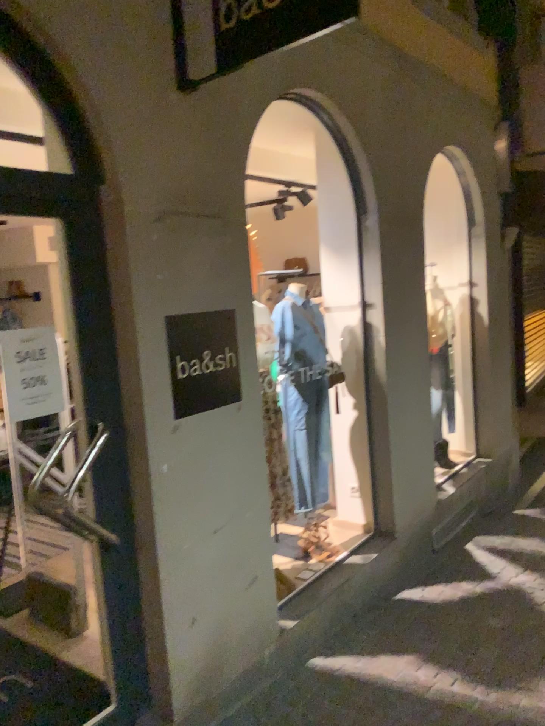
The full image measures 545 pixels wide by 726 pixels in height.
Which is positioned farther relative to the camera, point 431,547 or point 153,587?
point 431,547

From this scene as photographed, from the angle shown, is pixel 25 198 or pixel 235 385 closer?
pixel 25 198

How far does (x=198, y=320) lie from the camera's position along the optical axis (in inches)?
95.4

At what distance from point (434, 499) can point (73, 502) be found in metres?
3.16

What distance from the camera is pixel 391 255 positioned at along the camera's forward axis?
383 centimetres

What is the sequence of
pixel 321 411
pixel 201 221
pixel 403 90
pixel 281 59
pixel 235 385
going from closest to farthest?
pixel 201 221, pixel 235 385, pixel 281 59, pixel 321 411, pixel 403 90

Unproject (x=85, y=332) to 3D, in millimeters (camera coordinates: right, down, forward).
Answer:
(-670, -84, 2172)

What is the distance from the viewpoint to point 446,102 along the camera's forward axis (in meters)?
4.57

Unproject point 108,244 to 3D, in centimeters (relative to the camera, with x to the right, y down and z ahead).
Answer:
(-58, -40, 216)

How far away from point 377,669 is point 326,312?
2.05 m

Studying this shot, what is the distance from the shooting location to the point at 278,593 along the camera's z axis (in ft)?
10.6

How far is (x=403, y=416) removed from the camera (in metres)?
3.94

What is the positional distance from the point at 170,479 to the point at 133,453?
0.18m

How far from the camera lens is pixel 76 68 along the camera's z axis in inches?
77.3

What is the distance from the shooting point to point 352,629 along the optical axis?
3176mm

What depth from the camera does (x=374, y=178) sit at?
364 centimetres

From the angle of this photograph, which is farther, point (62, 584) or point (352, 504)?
point (352, 504)

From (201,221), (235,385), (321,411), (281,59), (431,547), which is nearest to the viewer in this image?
(201,221)

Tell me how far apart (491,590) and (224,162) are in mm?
2893

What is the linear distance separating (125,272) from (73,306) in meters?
0.22

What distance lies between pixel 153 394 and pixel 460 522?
11.1ft

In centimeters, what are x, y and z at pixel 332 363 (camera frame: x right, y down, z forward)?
(38, 5, 376)

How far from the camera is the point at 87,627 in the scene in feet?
9.68
